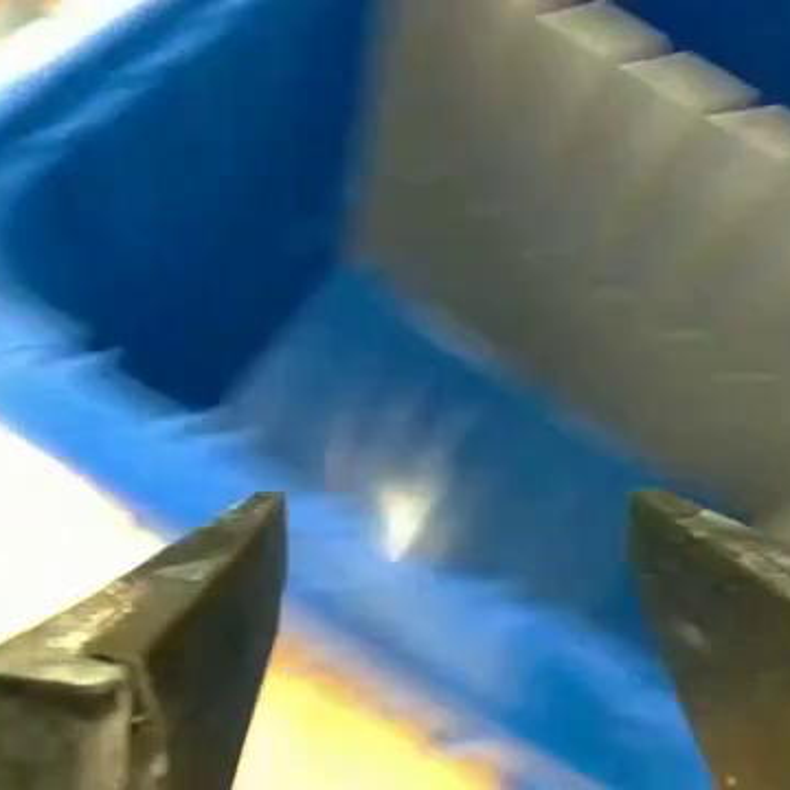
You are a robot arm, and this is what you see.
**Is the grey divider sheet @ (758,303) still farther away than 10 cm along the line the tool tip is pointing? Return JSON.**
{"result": true}

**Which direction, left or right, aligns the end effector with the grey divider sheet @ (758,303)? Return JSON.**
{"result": "right"}

